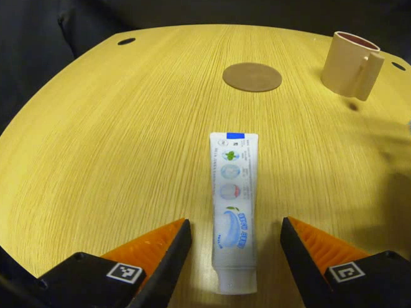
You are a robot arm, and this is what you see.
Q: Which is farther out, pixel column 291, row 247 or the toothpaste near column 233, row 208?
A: the toothpaste near column 233, row 208
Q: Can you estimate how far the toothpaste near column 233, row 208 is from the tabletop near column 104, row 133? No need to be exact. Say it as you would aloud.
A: one hundred eighty-three millimetres
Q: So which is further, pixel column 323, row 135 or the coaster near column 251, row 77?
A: the coaster near column 251, row 77
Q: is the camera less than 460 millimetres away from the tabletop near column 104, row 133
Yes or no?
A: yes
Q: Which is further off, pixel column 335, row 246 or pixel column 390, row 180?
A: pixel column 390, row 180
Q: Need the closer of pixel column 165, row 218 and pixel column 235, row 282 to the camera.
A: pixel column 235, row 282
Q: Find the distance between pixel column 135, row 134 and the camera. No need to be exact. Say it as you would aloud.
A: two hundred seventeen millimetres
